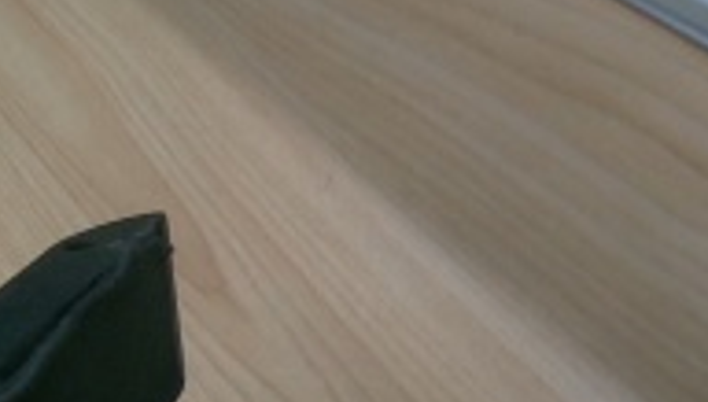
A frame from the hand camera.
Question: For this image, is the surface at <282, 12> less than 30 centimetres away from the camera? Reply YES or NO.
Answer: YES.

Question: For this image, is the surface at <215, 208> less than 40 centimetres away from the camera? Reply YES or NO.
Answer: YES.

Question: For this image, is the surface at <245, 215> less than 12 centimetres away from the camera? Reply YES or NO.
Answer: NO.

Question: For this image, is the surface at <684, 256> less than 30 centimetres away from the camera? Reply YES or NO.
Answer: YES.

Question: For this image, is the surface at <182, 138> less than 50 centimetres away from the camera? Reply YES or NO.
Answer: YES.

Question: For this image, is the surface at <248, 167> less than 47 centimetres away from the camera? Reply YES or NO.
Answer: YES.

